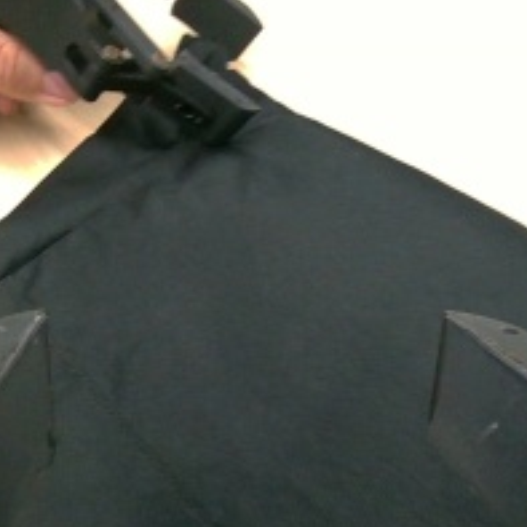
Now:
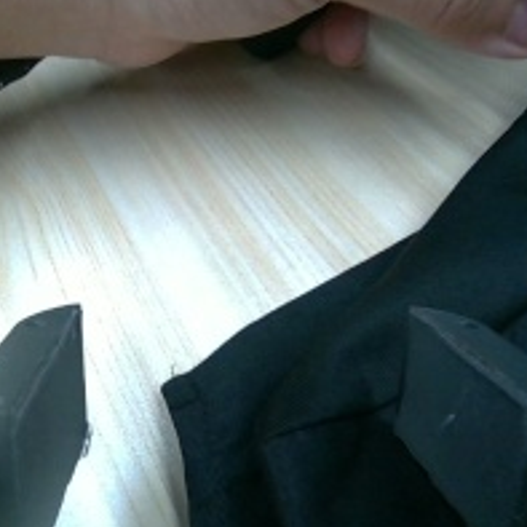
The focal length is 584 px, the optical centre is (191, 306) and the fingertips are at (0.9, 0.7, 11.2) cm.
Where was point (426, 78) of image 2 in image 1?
[64, 119]
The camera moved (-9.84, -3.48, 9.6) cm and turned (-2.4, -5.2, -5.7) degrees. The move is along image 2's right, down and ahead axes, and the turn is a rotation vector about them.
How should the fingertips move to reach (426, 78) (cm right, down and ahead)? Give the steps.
In image 1: (64, 119)
Lens distortion: small
With the camera's turn undone = (64, 119) rotated by (2.4, 5.2, 5.7) degrees = (137, 85)
Disparity in x = 137 - 426 = -289 px
Pixels from centre = 137 - 191 = -54 px
Depth = (focal length * move right - pixels from centre * move ahead) / disparity = (584 * (-9.84) - (-54) * 9.6) / (-289) = (-5746.56 - (-518.4)) / (-289) = -5228.16 / (-289) = 18.1 cm
Right of the camera = (x - centre x) * depth / focal length = (426 - 191) * 18.1 / 584 = 7.3 cm
Down from the camera = (y - centre y) * depth / focal length = (78 - 306) * 18.1 / 584 = -7.1 cm
Offset = (right, down, depth) - fingertips = (7.3, -7.1, 18.1) - (0.9, 0.7, 11.2) = (6.4, -7.8, 6.9) cm
Would closing now pinch that exact spot? no
